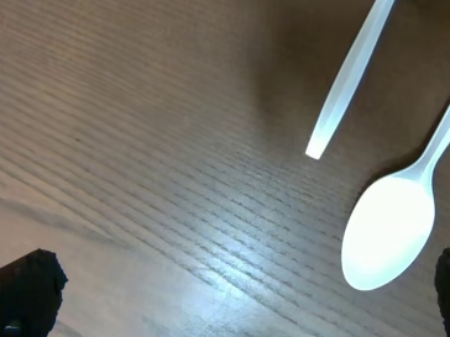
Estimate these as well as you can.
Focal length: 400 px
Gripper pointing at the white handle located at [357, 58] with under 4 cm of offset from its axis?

No.

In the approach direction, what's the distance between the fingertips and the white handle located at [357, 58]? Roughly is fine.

Around 5 in.

